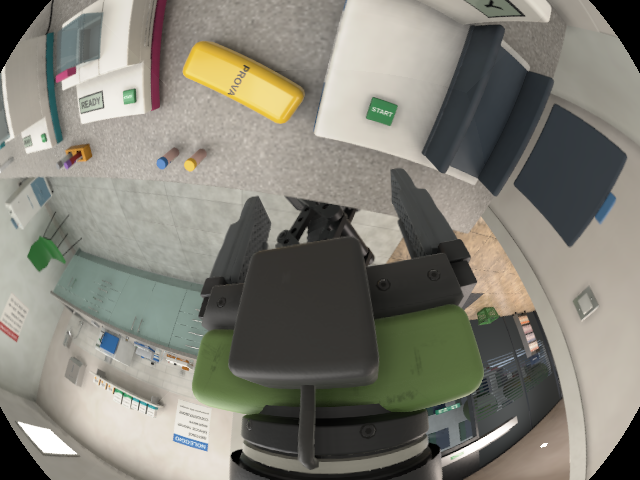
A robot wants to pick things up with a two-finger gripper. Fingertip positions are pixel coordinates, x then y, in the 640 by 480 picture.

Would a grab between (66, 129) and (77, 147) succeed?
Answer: No

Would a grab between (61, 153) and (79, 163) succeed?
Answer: Yes

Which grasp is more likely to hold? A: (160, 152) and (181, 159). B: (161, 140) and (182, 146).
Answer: A

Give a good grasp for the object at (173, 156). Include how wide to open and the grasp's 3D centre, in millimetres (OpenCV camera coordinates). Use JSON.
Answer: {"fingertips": [[164, 147], [176, 164]], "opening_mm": 41, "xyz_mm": [-268, -150, 304]}

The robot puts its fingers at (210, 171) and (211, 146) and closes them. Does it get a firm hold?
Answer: No

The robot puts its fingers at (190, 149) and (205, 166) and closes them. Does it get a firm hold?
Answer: Yes

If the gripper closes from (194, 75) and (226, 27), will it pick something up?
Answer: No

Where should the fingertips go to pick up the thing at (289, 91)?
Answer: [[232, 101], [259, 54]]

